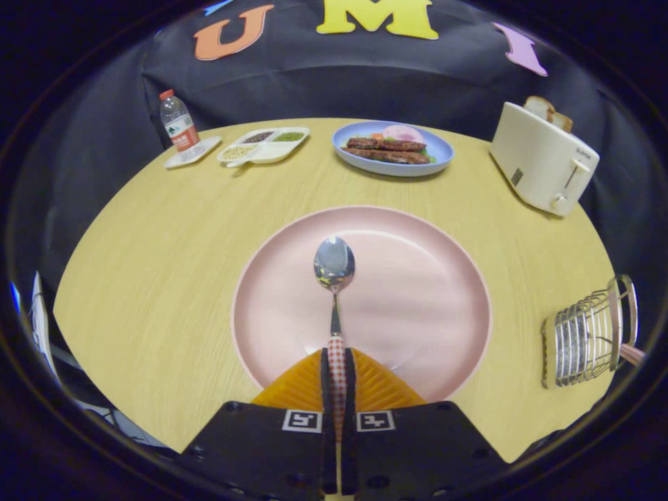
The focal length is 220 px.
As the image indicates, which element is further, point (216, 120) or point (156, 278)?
point (216, 120)

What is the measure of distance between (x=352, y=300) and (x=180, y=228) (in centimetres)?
23.7

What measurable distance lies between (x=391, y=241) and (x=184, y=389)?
244 mm

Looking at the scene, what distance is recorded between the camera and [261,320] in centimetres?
15.5

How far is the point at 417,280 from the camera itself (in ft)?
0.583

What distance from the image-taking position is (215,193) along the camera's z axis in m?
0.285

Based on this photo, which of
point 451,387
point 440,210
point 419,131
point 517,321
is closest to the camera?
point 451,387

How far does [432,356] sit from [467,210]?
0.210 m

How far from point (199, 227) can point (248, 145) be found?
21.8 centimetres

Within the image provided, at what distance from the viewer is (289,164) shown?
32.2cm

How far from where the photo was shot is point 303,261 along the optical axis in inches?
7.57

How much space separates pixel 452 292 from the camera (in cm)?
16.6

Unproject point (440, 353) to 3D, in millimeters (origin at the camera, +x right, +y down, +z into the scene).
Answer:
(77, 86, 134)

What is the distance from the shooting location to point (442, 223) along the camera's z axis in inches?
9.07

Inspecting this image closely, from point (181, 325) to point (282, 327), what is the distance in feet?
0.328

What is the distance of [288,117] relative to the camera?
0.555 meters

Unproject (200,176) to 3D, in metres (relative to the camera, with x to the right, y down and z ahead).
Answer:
(-0.240, -0.152, 0.328)

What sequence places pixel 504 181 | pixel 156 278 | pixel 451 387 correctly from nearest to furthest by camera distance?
pixel 451 387
pixel 156 278
pixel 504 181

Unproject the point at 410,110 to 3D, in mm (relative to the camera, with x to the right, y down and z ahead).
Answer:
(204, -448, 477)

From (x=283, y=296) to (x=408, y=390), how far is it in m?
0.122

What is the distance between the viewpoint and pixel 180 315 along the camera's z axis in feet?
0.527

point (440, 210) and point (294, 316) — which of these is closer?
point (294, 316)

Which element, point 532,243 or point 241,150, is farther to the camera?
point 241,150
